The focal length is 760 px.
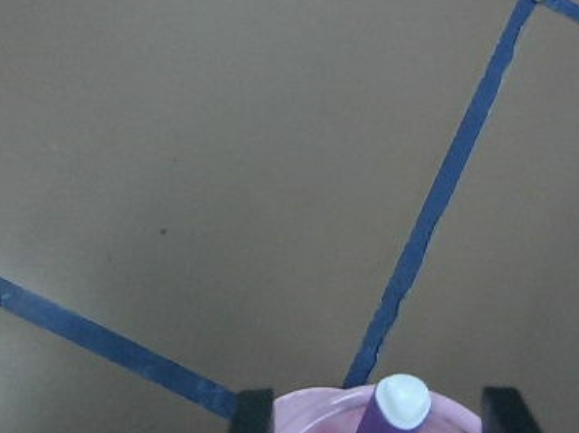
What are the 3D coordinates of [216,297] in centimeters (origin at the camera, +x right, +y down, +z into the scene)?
(-3.0, 3.3, 31.2)

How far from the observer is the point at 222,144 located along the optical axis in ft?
1.06

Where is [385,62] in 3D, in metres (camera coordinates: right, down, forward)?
(0.044, -0.071, 0.344)

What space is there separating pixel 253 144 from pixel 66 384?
122mm

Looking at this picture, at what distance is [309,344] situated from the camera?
0.31 meters

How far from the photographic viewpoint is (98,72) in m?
0.32

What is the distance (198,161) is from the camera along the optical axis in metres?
0.32

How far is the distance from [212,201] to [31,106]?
0.277 ft

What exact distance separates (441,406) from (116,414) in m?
0.14

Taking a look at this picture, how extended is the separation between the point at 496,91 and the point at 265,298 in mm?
146

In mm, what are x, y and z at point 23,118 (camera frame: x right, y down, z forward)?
(-109, -41, 314)

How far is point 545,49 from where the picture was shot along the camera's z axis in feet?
1.18

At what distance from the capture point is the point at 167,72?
1.074ft

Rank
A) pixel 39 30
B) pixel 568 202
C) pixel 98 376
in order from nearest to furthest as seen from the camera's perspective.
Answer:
pixel 98 376
pixel 39 30
pixel 568 202

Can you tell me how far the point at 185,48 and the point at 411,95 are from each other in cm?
10.5

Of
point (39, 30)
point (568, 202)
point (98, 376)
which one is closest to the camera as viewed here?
point (98, 376)

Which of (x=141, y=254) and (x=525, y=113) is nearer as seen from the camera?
(x=141, y=254)

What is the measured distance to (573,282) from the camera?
0.34 meters

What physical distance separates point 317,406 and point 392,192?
13.7 cm

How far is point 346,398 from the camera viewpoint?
218mm

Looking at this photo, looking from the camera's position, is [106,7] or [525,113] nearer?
[106,7]

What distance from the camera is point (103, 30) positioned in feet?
1.07
